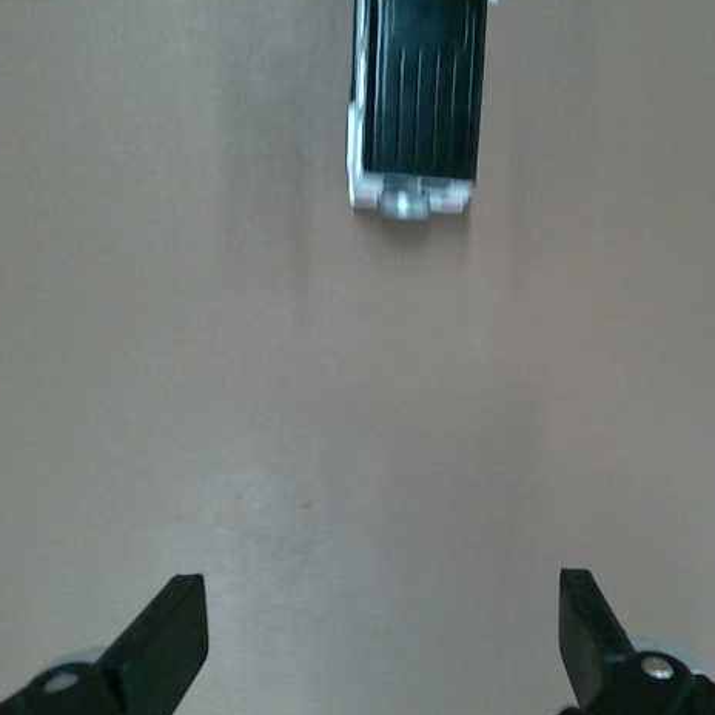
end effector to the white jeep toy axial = 0.07 m
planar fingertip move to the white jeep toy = Right: 0.01 m, up: 0.14 m
